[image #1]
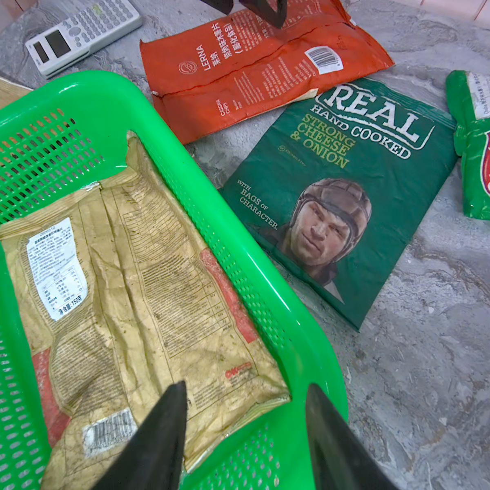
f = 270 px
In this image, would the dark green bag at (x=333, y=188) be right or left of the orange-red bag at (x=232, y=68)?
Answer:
right
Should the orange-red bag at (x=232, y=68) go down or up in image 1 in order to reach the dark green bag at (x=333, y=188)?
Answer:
down
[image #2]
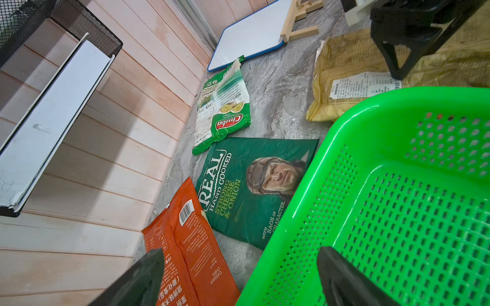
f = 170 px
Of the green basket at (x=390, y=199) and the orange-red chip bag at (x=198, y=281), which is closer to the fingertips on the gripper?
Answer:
the green basket
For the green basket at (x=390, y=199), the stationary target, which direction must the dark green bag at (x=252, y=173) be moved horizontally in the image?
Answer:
right
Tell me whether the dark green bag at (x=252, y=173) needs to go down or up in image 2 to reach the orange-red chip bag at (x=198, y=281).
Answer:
down
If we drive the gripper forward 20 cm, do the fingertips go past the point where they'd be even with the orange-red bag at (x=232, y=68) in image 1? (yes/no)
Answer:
no
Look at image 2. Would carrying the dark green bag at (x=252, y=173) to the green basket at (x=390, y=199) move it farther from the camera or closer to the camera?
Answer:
closer
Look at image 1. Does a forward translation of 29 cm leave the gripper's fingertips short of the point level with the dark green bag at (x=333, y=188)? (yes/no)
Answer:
no
